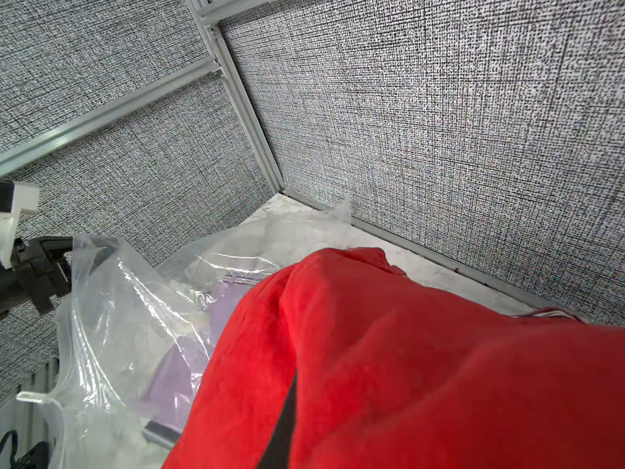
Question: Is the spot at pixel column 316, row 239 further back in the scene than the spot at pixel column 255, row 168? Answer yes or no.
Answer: No

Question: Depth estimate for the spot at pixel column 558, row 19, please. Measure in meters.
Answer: 0.230

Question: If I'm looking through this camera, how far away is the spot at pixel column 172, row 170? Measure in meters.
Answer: 0.738

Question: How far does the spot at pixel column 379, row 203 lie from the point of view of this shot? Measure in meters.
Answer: 0.580

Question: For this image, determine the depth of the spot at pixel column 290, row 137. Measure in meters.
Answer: 0.714

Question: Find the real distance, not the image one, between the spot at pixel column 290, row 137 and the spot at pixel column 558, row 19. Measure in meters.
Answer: 0.568

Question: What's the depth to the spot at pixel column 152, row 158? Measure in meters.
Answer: 0.701

